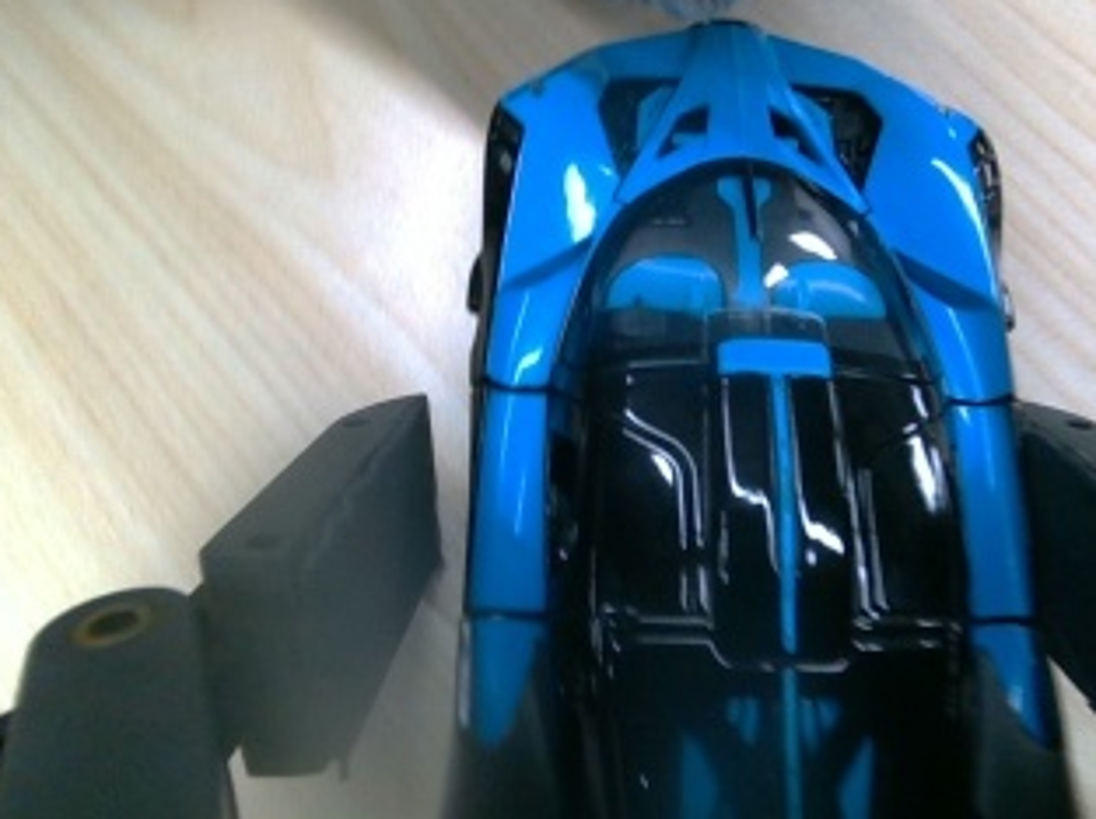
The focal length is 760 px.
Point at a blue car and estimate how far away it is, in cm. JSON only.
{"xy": [751, 652], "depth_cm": 6.6}
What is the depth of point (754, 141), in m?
0.09
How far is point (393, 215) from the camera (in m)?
0.12
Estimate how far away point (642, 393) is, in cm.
7.4
